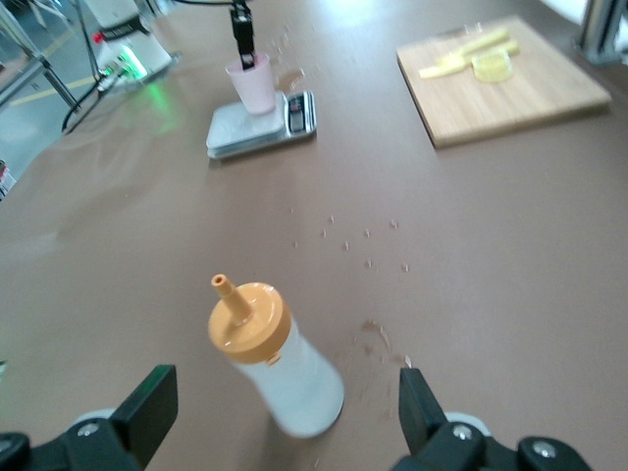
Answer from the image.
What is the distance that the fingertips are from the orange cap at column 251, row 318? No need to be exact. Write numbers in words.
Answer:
Nine centimetres.
